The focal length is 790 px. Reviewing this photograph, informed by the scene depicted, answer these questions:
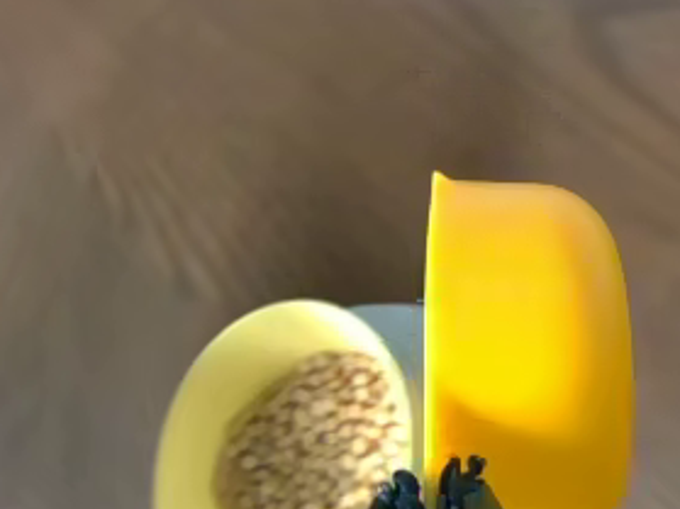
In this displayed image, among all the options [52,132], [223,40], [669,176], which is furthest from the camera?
[52,132]

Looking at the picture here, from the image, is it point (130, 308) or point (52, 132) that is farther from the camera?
point (52, 132)

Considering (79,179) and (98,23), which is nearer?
(79,179)

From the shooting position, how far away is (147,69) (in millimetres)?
581

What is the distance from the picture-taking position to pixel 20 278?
0.58m

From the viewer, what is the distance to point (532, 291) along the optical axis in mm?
110

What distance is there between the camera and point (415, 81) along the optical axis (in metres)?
0.43

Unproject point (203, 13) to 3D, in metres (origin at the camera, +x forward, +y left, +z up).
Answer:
(0.567, 0.094, 0.169)

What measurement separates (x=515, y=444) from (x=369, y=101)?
1.184 ft

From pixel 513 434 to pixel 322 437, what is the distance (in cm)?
22.7

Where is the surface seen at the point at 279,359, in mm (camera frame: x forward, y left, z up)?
(339, 25, -45)

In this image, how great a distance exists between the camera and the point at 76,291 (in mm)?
535

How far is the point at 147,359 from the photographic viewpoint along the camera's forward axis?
1.557 ft

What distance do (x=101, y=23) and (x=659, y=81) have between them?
1.487 feet

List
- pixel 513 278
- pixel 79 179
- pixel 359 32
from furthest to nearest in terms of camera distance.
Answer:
1. pixel 79 179
2. pixel 359 32
3. pixel 513 278

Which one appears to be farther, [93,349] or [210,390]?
[93,349]

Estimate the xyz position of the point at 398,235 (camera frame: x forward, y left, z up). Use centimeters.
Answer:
(40.1, -3.1, 1.0)

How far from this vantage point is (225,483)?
0.33 metres

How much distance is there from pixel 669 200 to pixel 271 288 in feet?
0.70

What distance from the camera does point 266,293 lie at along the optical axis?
0.44 metres

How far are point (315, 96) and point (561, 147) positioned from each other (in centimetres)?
16.5

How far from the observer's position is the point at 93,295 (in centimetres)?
52.4

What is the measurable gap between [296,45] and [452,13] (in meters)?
0.11
